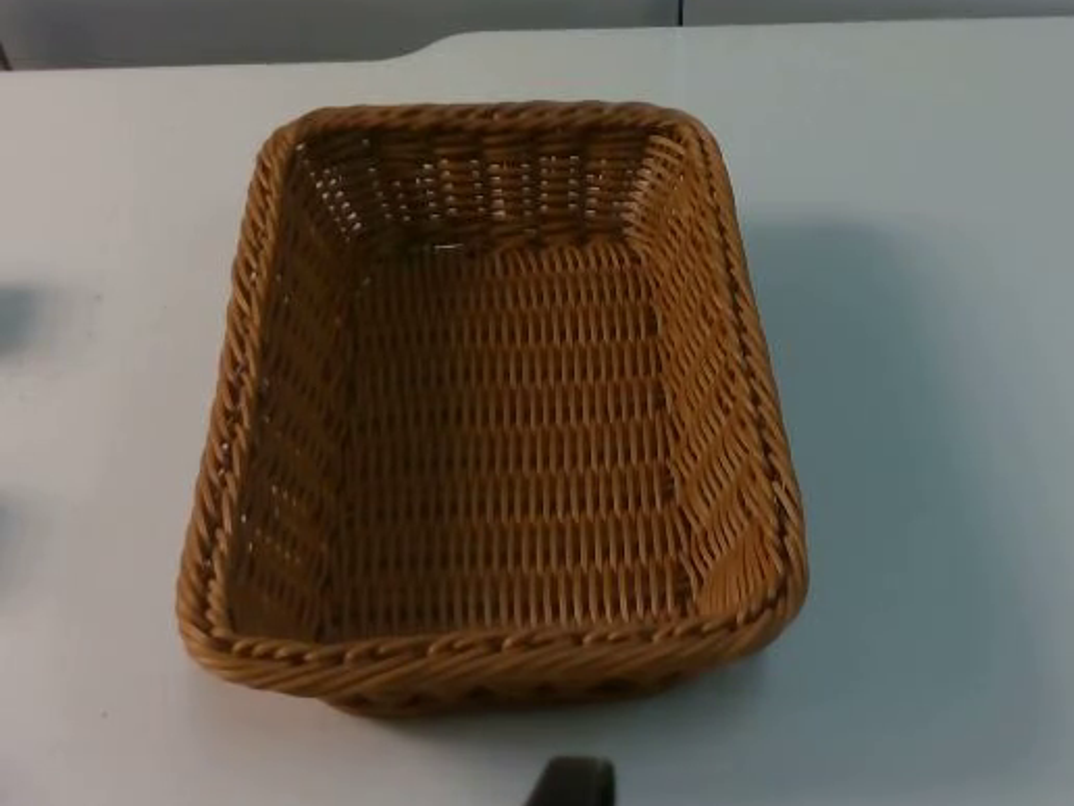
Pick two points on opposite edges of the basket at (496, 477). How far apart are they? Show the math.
Actual span ≈ 19.3 cm
Edges: (213, 413), (777, 402)
Apparent span = √((777 - 213)² + (413 - 402)²) = 564 px
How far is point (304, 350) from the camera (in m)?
0.499
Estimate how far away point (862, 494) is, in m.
0.508
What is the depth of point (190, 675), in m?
0.450
